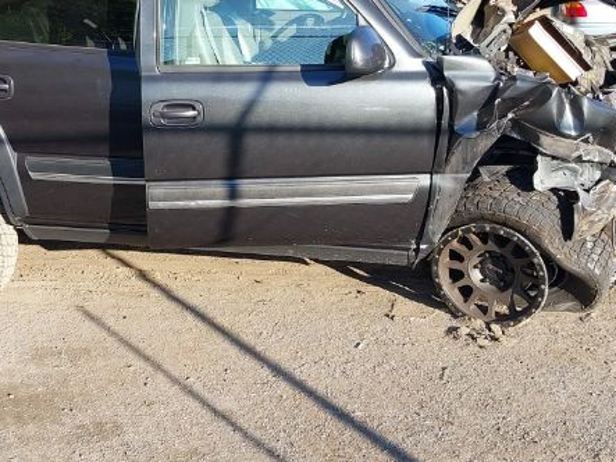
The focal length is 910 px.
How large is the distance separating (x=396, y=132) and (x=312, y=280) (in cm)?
131

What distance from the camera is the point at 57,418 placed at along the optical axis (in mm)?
3777

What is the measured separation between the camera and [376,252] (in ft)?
14.6

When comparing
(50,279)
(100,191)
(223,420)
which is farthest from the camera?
(50,279)

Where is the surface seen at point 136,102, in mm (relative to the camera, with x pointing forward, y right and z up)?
(4251, -814, 611)

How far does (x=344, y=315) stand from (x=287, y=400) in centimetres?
88

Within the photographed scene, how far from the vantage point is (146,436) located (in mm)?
3652

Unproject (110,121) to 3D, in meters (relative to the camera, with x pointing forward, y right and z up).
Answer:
(4.29, -0.95, 0.52)

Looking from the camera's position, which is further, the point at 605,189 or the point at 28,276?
the point at 28,276

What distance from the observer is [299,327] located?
15.0 ft

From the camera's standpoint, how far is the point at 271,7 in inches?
167

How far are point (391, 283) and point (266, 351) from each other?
1.05 m

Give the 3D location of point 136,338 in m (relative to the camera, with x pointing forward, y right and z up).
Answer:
(4.48, -0.84, -0.53)

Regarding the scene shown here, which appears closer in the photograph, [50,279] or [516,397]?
[516,397]

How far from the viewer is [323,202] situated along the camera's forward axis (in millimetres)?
4287

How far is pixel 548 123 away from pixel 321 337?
57.5 inches

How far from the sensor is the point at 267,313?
4.75m

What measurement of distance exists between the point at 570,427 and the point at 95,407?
192 centimetres

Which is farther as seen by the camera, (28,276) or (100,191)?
(28,276)

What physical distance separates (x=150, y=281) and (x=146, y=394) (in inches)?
51.3

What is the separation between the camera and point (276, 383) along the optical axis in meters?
4.06

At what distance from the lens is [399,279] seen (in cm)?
519

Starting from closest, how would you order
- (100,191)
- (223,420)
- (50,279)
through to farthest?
(223,420) < (100,191) < (50,279)
